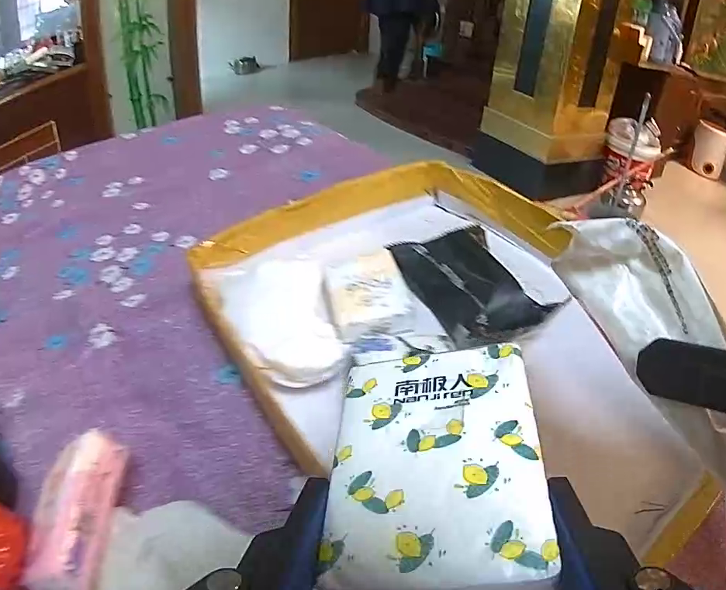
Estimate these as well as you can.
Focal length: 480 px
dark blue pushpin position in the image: Not in view
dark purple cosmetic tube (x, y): Not in frame
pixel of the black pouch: x=471, y=286
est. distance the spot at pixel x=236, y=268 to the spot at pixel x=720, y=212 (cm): 310.3
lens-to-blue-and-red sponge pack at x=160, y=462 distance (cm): No blue-and-red sponge pack visible
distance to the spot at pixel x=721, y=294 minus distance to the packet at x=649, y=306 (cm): 154.7
